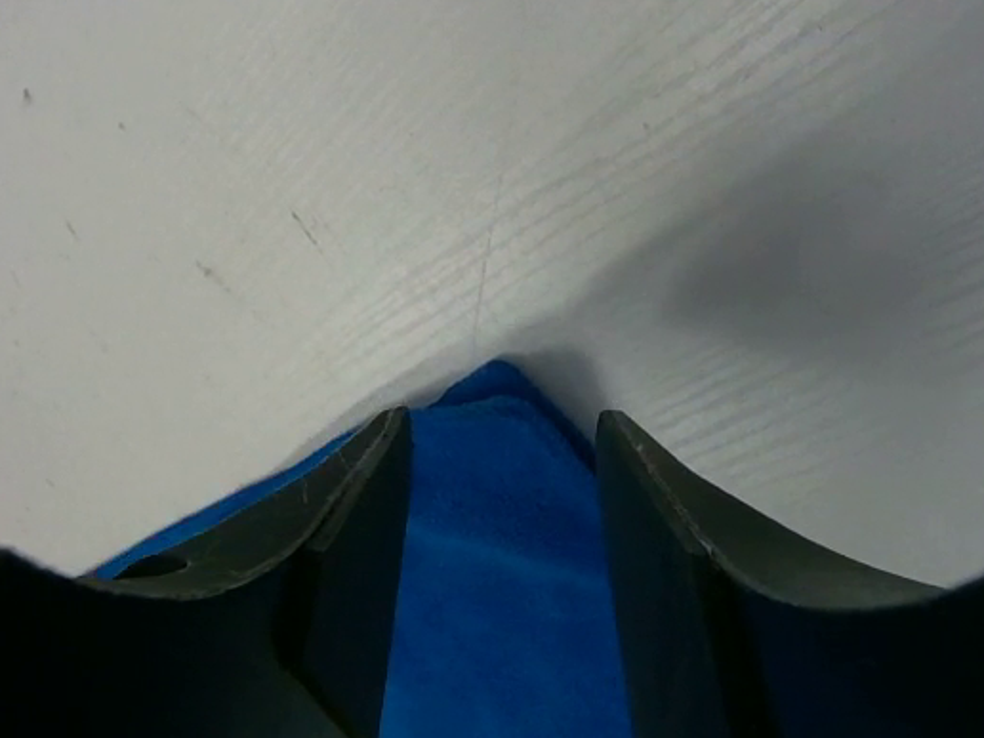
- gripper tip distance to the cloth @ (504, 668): 11.3 centimeters.
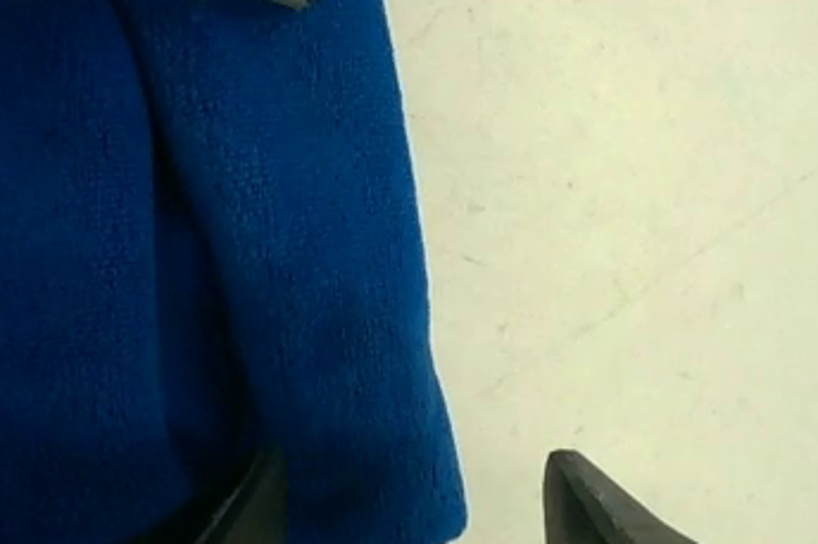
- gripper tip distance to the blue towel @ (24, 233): 6.9 centimeters.
